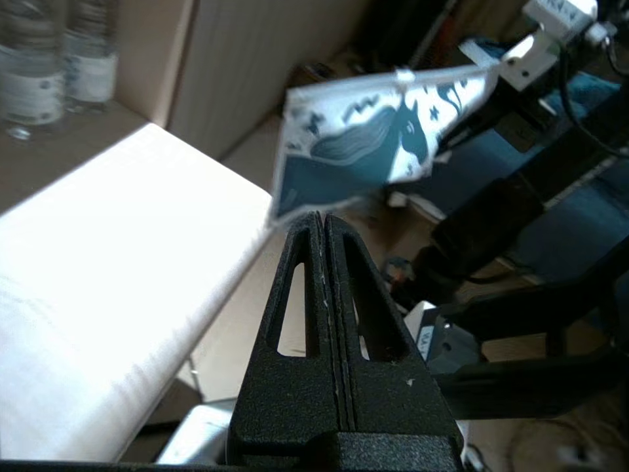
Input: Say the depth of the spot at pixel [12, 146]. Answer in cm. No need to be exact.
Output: 42 cm
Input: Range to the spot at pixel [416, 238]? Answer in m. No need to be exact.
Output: 1.69 m
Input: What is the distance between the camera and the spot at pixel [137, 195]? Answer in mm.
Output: 455 mm
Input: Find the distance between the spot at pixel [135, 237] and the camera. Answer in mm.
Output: 417 mm
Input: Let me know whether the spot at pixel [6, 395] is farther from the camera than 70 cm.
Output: no
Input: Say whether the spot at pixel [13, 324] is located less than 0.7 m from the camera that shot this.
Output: yes
